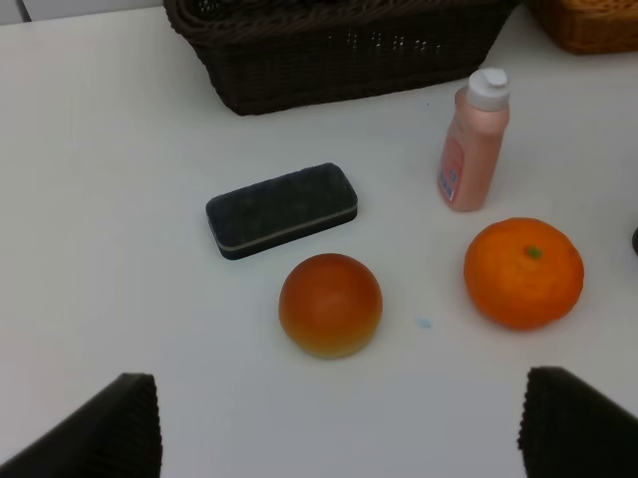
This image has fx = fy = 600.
Say whether the dark basket seen at [339, 59] is more than 41 millimetres off the line the gripper points along. Format: JSON
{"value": false}

If the gripper stays where it is, which is farther from its fingertips, the peach fruit seen at [329, 303] or the eraser? Format: JSON
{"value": "eraser"}

